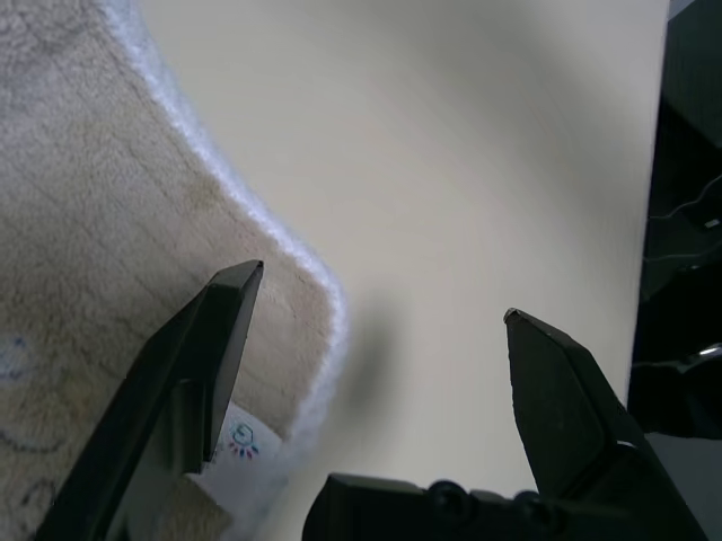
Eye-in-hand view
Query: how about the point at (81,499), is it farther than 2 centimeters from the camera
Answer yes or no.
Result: yes
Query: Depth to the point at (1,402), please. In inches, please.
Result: about 4.7 inches
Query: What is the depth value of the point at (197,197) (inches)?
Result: about 6.3 inches
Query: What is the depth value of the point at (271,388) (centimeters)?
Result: about 15.4 centimeters
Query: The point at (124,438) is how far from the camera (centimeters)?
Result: about 6.4 centimeters
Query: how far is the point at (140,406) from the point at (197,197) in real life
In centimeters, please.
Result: about 10.5 centimeters
